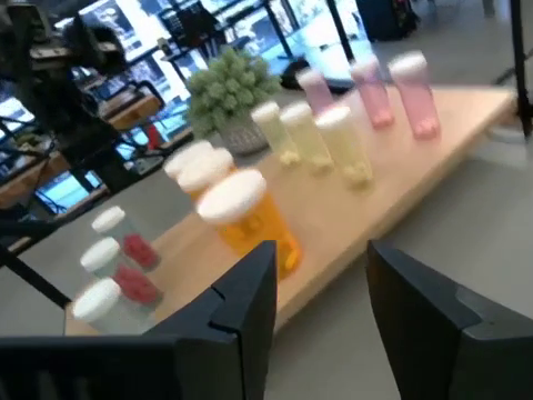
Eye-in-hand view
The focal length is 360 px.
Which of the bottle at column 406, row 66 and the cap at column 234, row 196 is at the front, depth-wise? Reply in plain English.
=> In the depth comparison of the bottle at column 406, row 66 and the cap at column 234, row 196, the closer one is the cap.
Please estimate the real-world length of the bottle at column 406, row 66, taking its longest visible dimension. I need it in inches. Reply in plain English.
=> In real life, the bottle at column 406, row 66 is about 2.7 in long.
